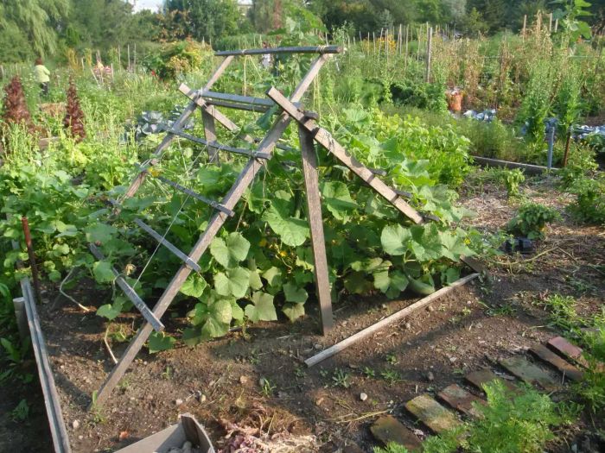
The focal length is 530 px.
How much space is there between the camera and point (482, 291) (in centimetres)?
362

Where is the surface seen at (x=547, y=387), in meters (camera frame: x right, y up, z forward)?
(1.24, -0.82, 2.70)

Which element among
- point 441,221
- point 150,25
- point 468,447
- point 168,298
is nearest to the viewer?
point 468,447

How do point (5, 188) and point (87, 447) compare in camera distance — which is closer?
point (87, 447)

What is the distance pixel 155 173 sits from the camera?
372 centimetres

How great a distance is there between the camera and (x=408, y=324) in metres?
3.33

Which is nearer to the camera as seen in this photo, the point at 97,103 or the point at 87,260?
the point at 87,260

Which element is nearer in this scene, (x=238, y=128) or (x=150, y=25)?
(x=238, y=128)

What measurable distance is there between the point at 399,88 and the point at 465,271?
7.38 meters

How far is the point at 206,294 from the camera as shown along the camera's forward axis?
3.06 metres

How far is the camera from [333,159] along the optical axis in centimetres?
337

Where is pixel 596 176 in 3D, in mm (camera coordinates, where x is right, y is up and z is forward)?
(3136, 534, 5660)

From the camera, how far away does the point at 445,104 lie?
8.85 meters

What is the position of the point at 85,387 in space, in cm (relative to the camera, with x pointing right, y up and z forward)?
(-118, -88, 289)

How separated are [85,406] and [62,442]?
307 millimetres

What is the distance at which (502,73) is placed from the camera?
1075 cm

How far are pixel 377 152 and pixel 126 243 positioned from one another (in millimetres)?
1677

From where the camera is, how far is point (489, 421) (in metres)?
2.04

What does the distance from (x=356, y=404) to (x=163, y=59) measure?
16.3 metres

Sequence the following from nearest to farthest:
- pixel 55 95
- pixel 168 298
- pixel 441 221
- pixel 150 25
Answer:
pixel 168 298
pixel 441 221
pixel 55 95
pixel 150 25

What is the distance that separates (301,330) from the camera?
3312 millimetres

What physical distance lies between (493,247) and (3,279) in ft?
12.6

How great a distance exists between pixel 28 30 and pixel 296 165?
33.5m
